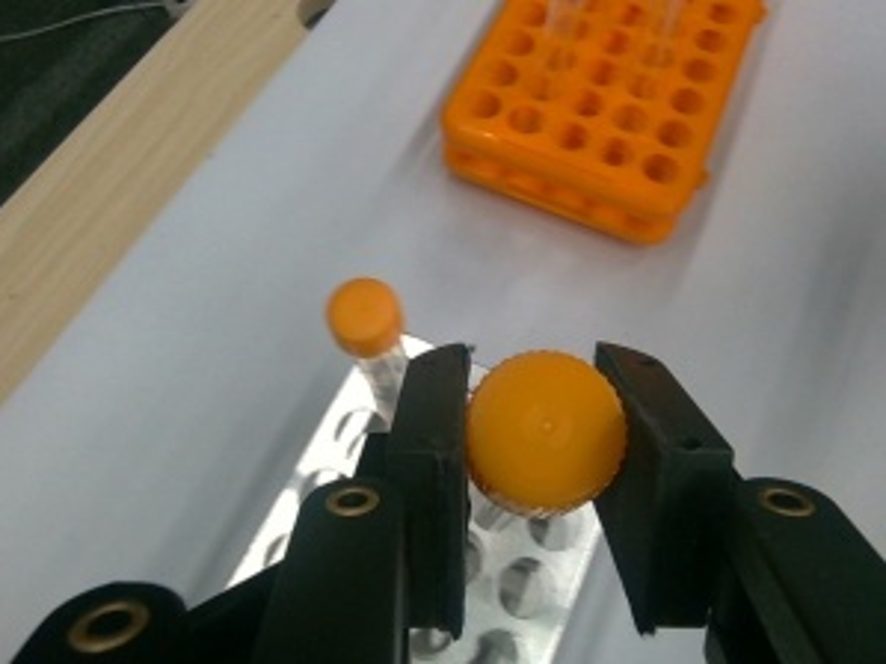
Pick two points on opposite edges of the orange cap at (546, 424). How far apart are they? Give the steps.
Physical size ≈ 2.1 cm
Opposite edges: (546, 354), (546, 514)
Apparent size = 514 - 354 = 160 px
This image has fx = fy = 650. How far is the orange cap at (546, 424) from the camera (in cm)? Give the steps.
Depth = focal length * physical size / apparent size = 650 * 2.1 / 160 = 8.5 cm
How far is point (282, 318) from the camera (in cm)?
31.5
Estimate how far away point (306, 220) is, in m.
0.337
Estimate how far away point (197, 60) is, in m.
0.405
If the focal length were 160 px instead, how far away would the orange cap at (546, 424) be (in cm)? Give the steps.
Depth = focal length * physical size / apparent size = 160 * 2.1 / 160 = 2.1 cm
